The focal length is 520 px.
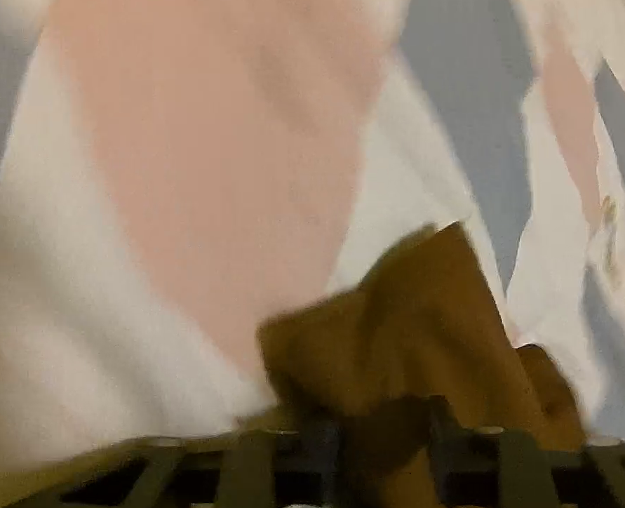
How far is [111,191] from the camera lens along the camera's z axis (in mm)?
96

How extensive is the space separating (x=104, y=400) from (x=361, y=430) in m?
0.07

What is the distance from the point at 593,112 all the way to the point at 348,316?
301 mm

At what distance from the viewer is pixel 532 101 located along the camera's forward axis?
0.819ft

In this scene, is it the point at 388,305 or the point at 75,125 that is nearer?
the point at 75,125

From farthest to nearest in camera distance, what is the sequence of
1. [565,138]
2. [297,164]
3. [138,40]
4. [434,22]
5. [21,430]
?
[565,138]
[434,22]
[297,164]
[138,40]
[21,430]

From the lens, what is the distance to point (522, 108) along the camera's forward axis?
0.24 meters

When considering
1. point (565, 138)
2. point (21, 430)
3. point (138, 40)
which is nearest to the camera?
point (21, 430)

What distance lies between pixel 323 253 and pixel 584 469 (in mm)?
84

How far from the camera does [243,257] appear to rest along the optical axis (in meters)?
0.12

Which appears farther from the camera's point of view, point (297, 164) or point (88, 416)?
point (297, 164)

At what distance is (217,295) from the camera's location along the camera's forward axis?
4.44 inches

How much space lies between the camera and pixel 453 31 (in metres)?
0.20

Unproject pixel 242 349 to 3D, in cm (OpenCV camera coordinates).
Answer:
(-1.6, 2.1, 11.7)

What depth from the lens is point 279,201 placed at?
129mm

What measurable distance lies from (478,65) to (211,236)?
0.507ft

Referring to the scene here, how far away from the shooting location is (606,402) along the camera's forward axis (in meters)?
0.29

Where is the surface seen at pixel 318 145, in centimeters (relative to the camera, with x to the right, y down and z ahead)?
(0.1, -3.0, 14.1)

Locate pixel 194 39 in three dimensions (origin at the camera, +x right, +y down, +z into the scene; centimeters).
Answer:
(-2.9, -5.0, 11.3)

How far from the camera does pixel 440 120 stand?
0.18m

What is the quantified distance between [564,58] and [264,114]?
261 mm

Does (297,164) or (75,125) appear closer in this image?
(75,125)

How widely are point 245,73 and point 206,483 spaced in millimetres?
94
